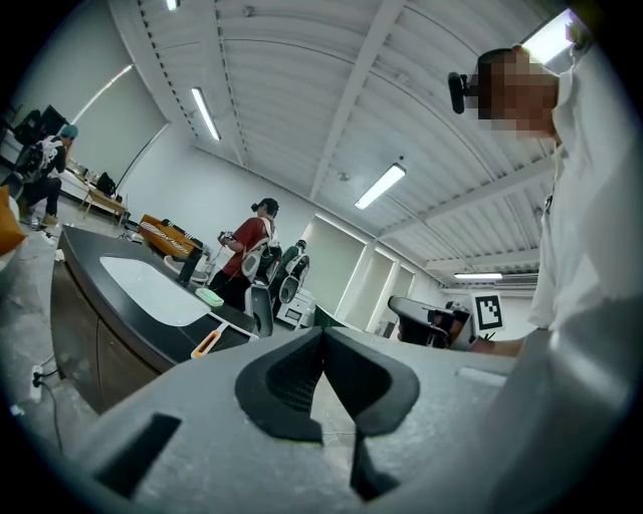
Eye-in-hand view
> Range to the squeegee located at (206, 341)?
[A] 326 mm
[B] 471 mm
[A] 326 mm
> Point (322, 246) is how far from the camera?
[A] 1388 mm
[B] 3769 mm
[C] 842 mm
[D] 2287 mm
[B] 3769 mm
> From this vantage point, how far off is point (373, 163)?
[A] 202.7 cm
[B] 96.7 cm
[A] 202.7 cm
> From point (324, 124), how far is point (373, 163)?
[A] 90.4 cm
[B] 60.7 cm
[A] 90.4 cm
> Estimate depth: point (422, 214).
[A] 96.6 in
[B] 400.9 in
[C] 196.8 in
[A] 96.6 in
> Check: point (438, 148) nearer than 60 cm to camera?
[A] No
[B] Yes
[A] No
